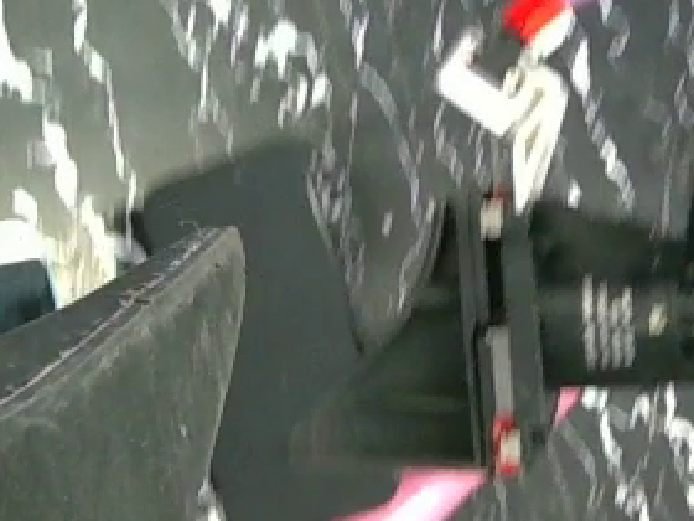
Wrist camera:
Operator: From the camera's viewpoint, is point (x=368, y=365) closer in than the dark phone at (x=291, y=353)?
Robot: yes
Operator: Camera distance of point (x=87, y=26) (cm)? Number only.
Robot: 44
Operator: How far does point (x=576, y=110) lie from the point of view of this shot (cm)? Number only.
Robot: 56
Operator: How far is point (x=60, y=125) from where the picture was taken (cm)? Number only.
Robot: 42
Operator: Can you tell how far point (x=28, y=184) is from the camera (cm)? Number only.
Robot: 42
